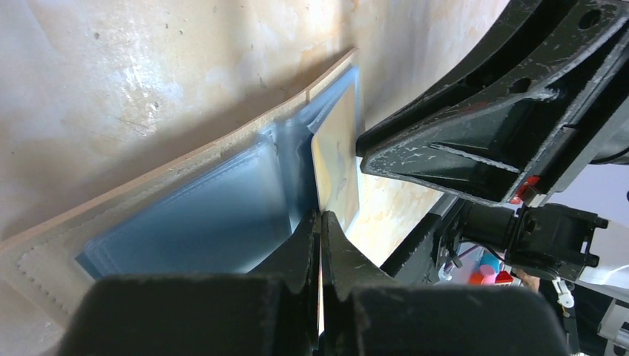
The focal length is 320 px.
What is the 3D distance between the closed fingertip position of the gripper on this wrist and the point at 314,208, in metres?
0.009

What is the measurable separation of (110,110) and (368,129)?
14.2cm

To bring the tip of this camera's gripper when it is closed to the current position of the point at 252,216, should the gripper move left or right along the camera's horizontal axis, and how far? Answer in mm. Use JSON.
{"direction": "left", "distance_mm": 28}

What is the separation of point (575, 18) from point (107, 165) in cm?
18.4

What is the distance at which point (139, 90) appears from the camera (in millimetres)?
91

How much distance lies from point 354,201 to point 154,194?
123mm

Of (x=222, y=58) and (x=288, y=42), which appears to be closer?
(x=222, y=58)

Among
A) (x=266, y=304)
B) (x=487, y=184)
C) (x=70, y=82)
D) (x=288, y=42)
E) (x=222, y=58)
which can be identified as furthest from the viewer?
(x=487, y=184)

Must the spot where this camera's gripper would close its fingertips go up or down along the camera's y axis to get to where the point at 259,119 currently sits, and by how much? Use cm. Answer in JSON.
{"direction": "up", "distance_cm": 4.3}

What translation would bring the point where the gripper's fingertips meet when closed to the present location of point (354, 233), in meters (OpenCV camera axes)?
(0.024, 0.019, 0.073)

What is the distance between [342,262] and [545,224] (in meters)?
0.397

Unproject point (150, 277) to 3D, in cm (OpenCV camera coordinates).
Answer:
(-1.8, 1.1, 3.4)

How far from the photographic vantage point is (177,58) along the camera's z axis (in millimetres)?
97

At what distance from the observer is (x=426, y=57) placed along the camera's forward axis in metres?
0.237

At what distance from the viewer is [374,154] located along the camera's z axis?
16.2cm

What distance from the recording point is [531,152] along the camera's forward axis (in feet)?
0.510

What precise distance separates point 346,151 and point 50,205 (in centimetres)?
12.3

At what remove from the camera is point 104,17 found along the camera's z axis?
8.0 centimetres

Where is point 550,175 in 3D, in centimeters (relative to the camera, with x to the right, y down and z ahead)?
(11.9, -0.1, 16.4)

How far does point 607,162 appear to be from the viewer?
180 millimetres

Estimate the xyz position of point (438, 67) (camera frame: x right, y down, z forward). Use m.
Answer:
(0.097, -0.091, 0.261)

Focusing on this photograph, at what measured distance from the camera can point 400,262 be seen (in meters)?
0.330

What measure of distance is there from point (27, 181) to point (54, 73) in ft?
0.088

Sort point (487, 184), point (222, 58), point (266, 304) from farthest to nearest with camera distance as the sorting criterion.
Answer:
point (487, 184)
point (222, 58)
point (266, 304)

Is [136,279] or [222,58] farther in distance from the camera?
[222,58]

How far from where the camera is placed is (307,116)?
14.4 cm
